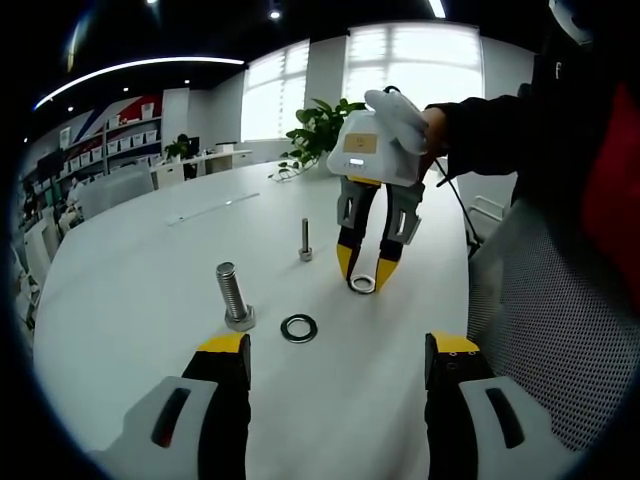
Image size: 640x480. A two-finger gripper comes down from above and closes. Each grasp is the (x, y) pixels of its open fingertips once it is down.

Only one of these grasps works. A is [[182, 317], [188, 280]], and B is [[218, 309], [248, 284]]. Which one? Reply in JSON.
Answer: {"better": "B", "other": "misses"}

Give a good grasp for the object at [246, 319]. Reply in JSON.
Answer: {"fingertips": [[206, 306], [257, 285]]}

